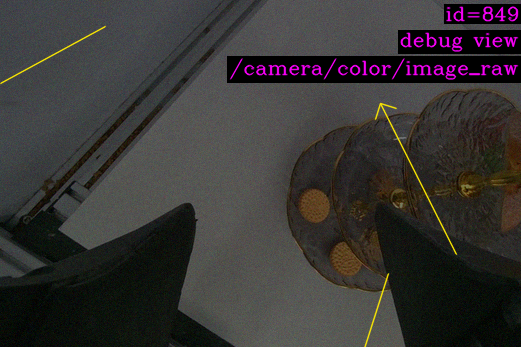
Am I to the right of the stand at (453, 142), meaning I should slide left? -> No
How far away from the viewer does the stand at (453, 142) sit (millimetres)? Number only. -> 260
